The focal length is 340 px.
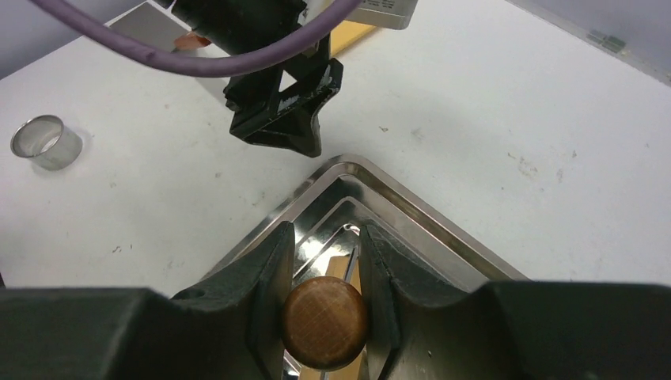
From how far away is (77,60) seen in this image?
503mm

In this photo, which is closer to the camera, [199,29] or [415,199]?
[199,29]

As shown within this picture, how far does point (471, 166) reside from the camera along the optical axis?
1.218 feet

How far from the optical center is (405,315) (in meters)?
0.068

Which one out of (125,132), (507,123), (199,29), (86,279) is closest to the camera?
(199,29)

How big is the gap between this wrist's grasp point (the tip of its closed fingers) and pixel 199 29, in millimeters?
154

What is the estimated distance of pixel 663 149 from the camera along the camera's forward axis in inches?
14.27

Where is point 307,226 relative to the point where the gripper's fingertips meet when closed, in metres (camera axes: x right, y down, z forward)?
(-0.023, 0.020, 0.206)

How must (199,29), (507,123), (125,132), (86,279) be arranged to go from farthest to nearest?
(125,132) > (507,123) > (86,279) > (199,29)

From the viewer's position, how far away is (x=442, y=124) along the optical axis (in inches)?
15.71

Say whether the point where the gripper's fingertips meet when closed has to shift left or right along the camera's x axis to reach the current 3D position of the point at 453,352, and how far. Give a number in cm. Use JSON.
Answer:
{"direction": "right", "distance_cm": 2.0}

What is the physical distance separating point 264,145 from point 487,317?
0.832 feet

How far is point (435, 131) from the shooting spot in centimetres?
39.5

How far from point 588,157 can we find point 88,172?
57.2 cm

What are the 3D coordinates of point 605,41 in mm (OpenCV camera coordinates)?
(358, -194, 446)

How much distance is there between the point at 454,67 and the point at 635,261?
283 millimetres

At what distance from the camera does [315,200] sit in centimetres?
36.8

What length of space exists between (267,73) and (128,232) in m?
0.257

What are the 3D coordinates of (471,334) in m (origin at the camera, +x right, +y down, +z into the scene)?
(0.018, 0.019, 0.044)

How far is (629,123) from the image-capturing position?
37.9 cm

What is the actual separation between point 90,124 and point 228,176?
0.710 feet

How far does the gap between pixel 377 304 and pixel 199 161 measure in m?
0.355

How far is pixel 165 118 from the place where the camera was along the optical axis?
1.436ft

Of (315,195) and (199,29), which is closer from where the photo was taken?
(199,29)

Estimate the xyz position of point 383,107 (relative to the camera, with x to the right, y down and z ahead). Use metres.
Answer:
(0.061, -0.100, 0.417)

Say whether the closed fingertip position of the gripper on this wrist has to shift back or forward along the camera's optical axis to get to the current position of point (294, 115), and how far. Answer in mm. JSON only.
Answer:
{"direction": "forward", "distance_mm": 100}

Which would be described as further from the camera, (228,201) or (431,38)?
(431,38)
